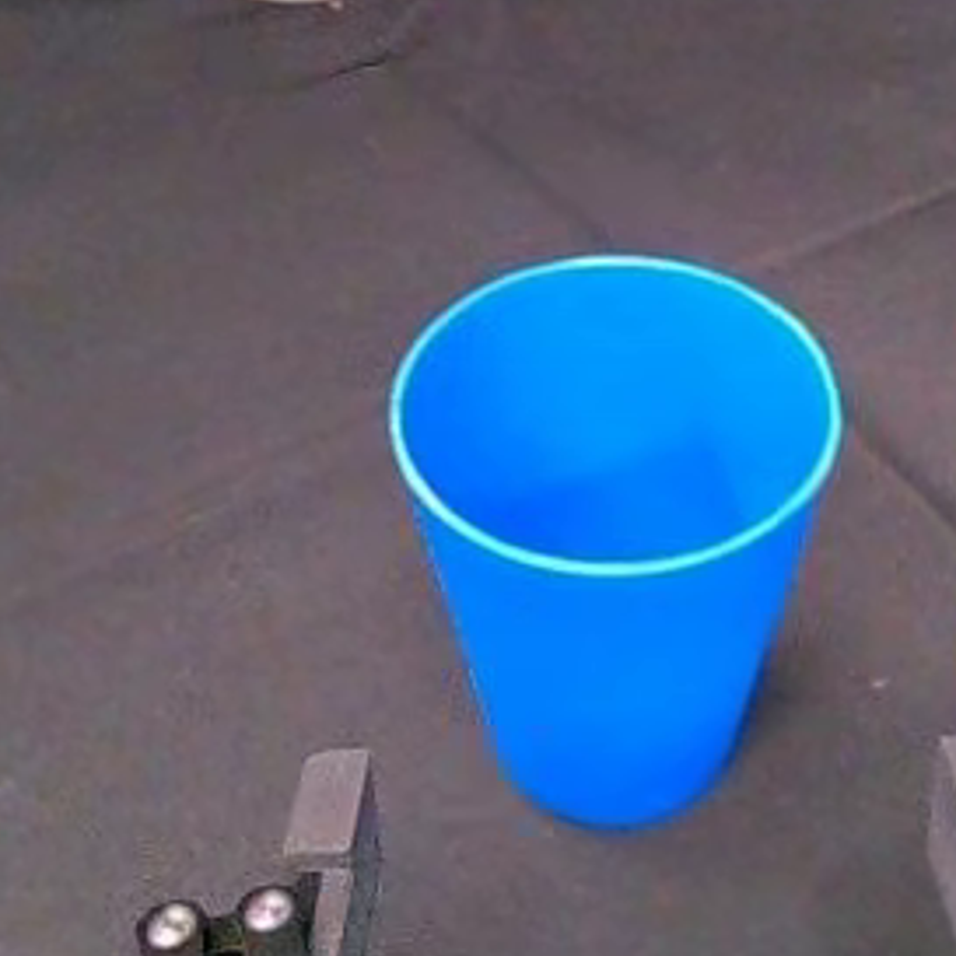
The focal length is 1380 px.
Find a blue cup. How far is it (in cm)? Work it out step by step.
Pixel: (611, 421)
Opposite edges: (565, 264), (727, 757)
Span in the image = √((727 - 565)² + (757 - 264)²) = 519 px
Physical span ≈ 8.6 cm
Depth = focal length × physical span / span in the image = 1380 × 8.6 / 519 = 22.9 cm
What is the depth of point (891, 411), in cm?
30.9
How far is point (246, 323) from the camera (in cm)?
33.5
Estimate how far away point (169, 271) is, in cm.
35.0
